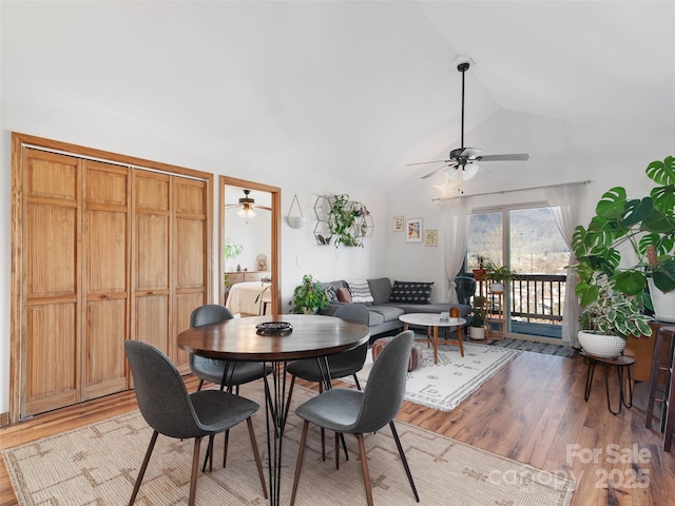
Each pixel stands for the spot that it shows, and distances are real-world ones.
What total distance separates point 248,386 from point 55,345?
1.59 m

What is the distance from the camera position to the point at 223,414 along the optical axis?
1.69 m

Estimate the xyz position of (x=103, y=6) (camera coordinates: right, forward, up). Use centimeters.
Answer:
(-153, 229, 161)

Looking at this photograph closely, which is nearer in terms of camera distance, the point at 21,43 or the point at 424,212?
the point at 21,43

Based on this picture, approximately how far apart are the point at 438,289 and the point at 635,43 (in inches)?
165

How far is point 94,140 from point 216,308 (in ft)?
5.91

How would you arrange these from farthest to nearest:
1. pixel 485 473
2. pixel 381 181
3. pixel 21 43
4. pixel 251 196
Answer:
pixel 251 196, pixel 381 181, pixel 21 43, pixel 485 473

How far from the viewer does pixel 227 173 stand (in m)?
3.98

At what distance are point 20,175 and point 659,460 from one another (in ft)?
15.3

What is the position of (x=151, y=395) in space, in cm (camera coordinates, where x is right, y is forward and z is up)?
(-80, 151, -62)

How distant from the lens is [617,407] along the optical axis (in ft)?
9.20

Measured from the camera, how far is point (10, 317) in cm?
256

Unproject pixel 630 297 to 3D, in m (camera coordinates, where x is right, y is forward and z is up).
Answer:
(3.13, 3.74, -0.48)

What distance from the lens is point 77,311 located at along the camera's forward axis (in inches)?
114

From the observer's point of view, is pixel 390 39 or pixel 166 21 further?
pixel 390 39

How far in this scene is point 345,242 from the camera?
562cm

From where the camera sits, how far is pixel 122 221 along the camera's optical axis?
317 centimetres

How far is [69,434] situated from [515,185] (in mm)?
5799

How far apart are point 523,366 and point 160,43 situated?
464cm

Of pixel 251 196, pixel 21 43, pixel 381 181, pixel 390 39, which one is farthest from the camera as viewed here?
pixel 251 196

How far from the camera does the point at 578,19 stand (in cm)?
223

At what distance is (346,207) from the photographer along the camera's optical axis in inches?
221

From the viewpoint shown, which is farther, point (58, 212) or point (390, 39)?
point (390, 39)
